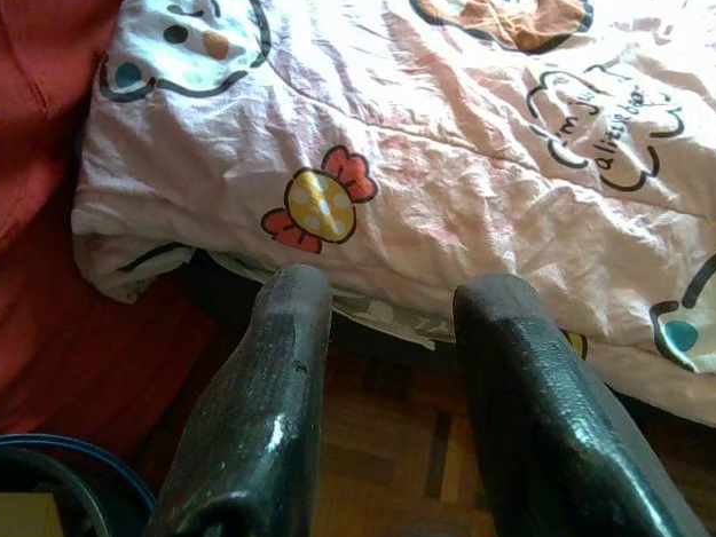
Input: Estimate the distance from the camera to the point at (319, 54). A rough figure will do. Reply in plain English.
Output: The point at (319, 54) lies at roughly 48 centimetres from the camera.
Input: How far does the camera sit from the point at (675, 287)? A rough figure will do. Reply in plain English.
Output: Along the camera's viewing axis, the point at (675, 287) is 40 centimetres out.
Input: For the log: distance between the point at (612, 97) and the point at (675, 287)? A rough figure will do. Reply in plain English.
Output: The segment joining the point at (612, 97) and the point at (675, 287) has a length of 18 centimetres.
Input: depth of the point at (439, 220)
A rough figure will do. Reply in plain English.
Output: The z-distance from the camera to the point at (439, 220) is 41 centimetres.
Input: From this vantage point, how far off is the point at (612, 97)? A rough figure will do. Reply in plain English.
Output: The image puts the point at (612, 97) at a depth of 42 centimetres.
